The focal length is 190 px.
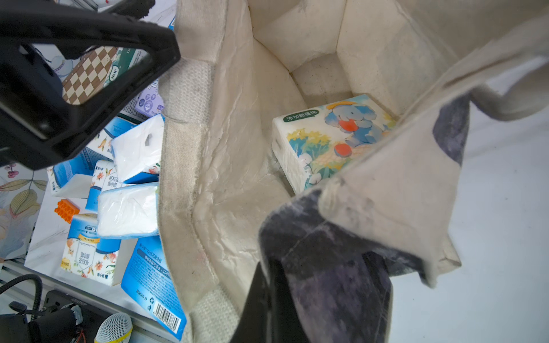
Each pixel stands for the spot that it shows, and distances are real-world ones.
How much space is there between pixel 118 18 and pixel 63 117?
0.049 metres

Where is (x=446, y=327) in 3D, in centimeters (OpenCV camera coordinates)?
(21.7, 18.6, 23.4)

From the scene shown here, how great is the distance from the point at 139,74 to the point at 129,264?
31.3cm

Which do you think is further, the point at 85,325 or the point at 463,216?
the point at 85,325

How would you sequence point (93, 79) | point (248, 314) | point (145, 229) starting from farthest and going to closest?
point (93, 79)
point (145, 229)
point (248, 314)

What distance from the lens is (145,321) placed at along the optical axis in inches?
13.77

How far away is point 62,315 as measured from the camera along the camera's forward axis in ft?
1.212

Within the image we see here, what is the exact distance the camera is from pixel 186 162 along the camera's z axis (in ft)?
0.469

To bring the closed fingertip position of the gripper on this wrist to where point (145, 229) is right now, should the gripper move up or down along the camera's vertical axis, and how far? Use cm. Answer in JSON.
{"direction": "down", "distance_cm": 2.0}

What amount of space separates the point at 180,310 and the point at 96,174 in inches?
10.93

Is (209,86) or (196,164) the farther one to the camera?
(196,164)

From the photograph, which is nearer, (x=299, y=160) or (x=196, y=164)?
(x=196, y=164)

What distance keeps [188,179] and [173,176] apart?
0.42 inches

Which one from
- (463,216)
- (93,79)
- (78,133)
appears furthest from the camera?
(93,79)

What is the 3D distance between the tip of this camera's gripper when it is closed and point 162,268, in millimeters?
257

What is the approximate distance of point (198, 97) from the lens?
12.4cm

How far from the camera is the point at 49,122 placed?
8.4cm

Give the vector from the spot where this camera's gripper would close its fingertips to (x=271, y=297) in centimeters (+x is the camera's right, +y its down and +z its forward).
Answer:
(0.1, -0.7, -2.8)

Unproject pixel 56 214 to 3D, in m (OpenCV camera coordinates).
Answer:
(-0.520, 0.117, 0.471)

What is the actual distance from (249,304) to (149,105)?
389 mm

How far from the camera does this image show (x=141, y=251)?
0.298 m

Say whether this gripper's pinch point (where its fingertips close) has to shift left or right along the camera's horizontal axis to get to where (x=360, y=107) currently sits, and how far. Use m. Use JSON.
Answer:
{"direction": "right", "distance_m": 0.103}

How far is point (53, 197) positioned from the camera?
1.593 feet

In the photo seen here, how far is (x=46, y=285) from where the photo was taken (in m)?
0.426

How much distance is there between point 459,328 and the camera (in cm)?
23.1

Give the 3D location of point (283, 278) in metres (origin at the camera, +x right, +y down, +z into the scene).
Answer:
(0.006, 0.042, 0.075)

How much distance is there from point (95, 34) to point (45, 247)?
641mm
